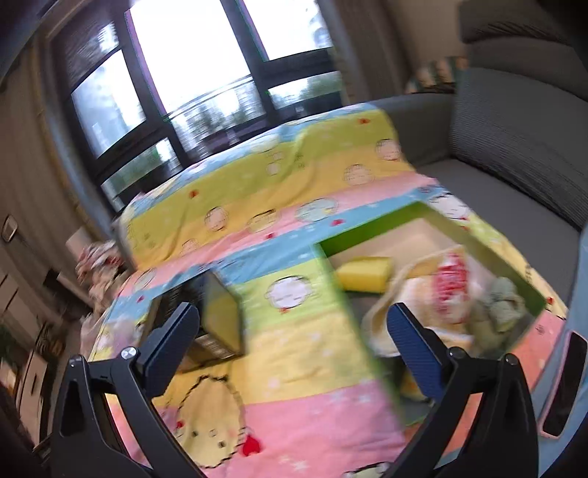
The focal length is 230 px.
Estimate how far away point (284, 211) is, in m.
0.58
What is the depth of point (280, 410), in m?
0.21
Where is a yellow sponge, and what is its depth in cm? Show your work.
Position in the image: (362, 274)
Endpoints: (335, 273), (391, 275)
Size in pixels = √((391 − 335)² + (275 − 273)²) = 56 px
Actual size ≈ 6.7 cm
Distance from the camera = focal length × actual size / size in pixels = 230 × 6.7 / 56 = 27.5 cm
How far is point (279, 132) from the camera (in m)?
0.65
